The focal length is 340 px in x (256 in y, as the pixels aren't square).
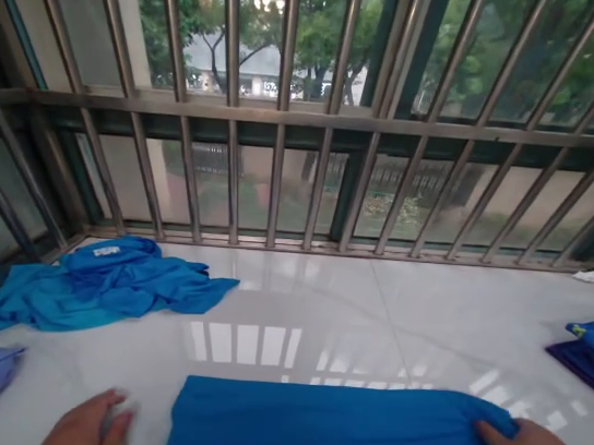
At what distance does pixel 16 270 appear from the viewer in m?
0.679

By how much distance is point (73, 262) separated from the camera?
652mm

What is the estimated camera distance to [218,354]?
4.328ft

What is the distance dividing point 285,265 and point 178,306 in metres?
0.408

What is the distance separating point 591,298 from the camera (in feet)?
3.014

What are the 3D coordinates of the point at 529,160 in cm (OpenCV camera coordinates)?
(53.1, -18.2, 83.2)

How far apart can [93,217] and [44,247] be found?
0.641 ft

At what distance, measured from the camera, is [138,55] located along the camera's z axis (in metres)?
2.006

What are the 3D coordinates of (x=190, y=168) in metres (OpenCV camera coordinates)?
(-0.245, -0.158, 0.809)

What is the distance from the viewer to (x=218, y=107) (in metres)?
0.733

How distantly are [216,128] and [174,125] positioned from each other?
0.296ft

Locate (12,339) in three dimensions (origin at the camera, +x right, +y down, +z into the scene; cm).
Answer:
(-49.1, 26.5, 53.5)

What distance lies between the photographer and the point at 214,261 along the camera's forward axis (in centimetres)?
97.5

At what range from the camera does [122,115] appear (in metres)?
0.813

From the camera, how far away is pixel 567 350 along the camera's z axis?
2.020ft
